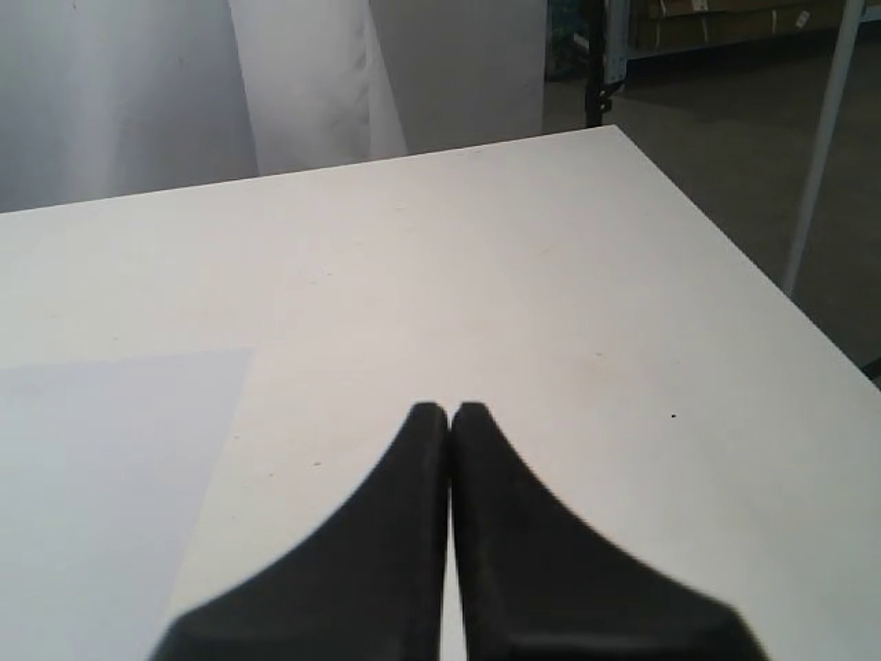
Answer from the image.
lateral and vertical gripper move to the paper @ (98, 496):
Left: 17 cm; down: 14 cm.
fingertip plane to the paper @ (98, 496):
19 cm.
